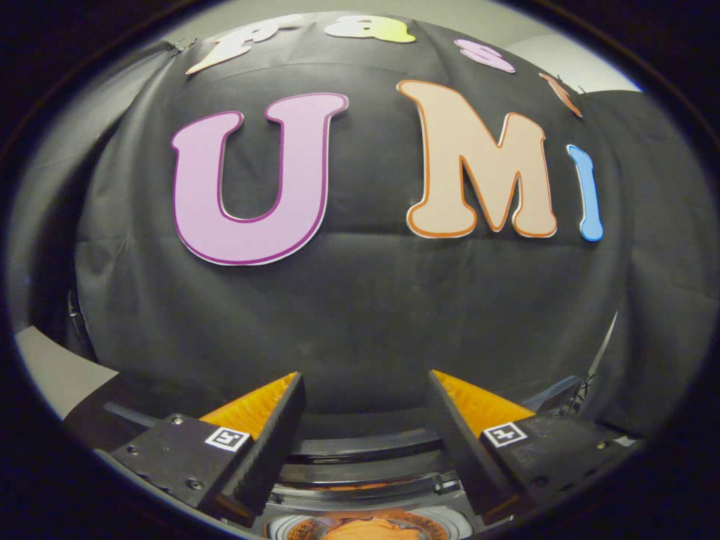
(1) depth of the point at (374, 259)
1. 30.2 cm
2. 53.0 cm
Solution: 1
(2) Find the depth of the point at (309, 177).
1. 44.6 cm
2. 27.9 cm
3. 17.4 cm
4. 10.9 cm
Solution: 2
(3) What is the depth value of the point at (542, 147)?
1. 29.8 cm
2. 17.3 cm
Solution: 1
